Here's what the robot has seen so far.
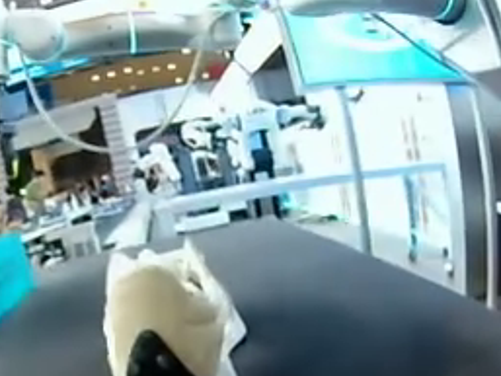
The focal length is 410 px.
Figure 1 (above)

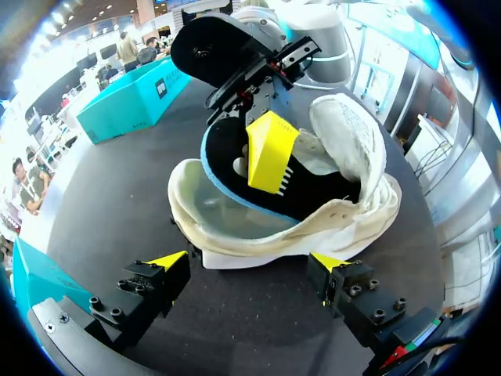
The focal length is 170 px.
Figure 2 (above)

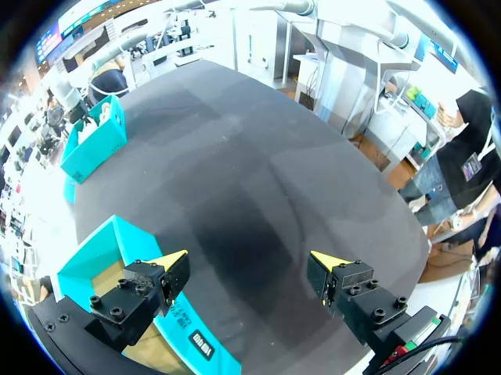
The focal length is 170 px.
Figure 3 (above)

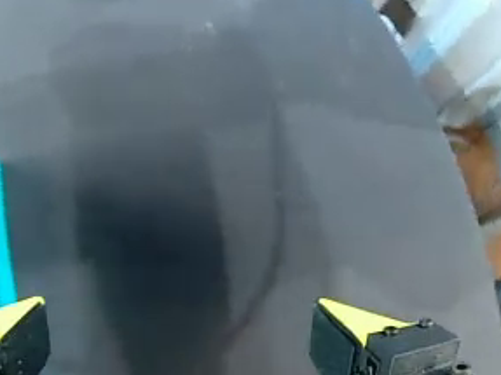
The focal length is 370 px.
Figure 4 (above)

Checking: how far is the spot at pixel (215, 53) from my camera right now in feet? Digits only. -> 1.6
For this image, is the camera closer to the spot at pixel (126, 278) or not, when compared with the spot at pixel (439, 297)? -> Yes
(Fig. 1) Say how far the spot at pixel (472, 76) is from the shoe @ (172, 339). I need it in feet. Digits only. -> 2.2
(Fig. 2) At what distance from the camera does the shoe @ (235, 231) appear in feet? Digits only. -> 0.4
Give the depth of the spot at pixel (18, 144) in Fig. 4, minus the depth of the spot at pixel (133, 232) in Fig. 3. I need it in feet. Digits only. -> 0.4
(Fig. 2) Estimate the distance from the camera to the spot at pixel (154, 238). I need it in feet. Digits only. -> 0.7
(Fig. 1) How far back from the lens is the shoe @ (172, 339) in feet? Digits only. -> 0.8
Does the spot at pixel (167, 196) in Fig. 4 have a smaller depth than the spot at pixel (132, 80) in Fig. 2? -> Yes
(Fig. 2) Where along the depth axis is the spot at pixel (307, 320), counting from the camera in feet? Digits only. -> 0.5
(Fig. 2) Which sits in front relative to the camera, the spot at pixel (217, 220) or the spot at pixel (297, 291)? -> spot at pixel (217, 220)
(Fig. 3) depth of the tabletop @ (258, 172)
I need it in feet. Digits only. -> 1.4
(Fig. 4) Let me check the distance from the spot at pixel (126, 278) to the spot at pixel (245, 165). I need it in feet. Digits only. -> 0.6
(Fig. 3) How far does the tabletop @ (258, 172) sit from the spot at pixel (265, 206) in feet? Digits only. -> 0.3
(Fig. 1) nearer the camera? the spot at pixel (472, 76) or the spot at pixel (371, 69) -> spot at pixel (472, 76)
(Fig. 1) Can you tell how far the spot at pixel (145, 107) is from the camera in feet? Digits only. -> 22.5
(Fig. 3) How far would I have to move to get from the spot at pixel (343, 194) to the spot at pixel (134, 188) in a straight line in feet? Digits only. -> 1.9
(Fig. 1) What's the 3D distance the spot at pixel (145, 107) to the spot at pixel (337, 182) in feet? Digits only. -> 17.2
